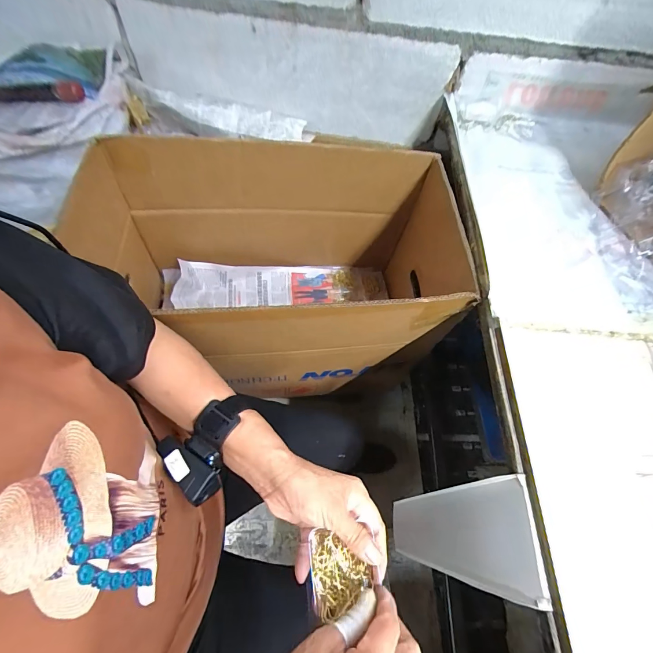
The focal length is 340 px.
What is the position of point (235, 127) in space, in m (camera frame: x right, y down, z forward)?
(-0.174, -0.383, 0.660)

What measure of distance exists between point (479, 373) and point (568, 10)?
92.1 cm

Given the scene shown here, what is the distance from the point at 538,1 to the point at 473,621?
4.419 ft

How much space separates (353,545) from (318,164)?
0.571 metres

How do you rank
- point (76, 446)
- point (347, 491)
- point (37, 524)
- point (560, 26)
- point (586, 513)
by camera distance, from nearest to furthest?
point (37, 524)
point (76, 446)
point (347, 491)
point (586, 513)
point (560, 26)

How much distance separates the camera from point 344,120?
2.337ft

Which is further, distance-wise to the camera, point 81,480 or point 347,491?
point 347,491

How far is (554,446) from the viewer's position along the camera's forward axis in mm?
398

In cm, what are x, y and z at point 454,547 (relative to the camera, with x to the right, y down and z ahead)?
(14.7, 25.4, 39.4)

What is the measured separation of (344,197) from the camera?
2.281 ft

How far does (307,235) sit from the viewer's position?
0.789 metres

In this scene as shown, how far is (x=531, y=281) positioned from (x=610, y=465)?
0.814ft

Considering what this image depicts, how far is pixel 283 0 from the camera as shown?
0.530 meters

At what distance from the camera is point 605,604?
33.2 centimetres

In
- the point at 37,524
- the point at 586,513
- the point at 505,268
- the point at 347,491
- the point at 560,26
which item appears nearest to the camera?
the point at 37,524

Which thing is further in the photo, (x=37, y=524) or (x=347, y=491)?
(x=347, y=491)

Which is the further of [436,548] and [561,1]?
[561,1]

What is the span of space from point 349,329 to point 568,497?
1.085ft

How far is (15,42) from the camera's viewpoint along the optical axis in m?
0.643

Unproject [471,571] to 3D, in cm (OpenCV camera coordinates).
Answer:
(15.8, 26.7, 37.3)

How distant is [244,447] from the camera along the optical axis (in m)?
0.324

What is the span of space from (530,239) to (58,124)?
727 mm

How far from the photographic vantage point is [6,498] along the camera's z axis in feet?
0.605
